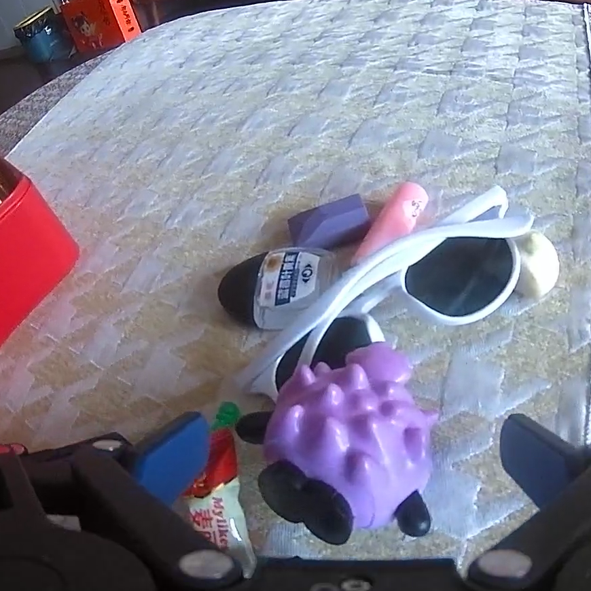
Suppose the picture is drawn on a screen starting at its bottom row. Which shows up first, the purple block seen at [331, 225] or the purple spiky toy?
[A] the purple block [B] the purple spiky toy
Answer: [B] the purple spiky toy
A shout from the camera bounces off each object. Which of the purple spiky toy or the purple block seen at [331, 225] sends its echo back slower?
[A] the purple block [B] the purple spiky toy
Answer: [A] the purple block
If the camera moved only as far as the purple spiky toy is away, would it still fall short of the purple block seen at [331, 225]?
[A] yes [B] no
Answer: [A] yes
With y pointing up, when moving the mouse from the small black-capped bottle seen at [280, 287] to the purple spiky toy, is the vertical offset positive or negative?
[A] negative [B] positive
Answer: [A] negative
